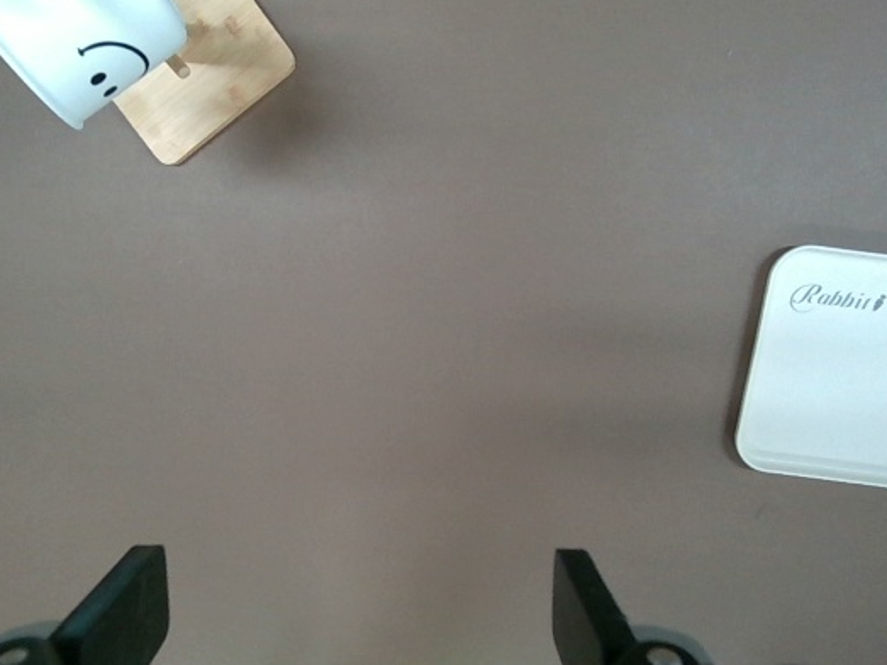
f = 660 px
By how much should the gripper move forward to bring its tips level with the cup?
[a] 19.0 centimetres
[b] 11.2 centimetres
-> a
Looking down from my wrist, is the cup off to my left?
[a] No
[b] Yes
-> b
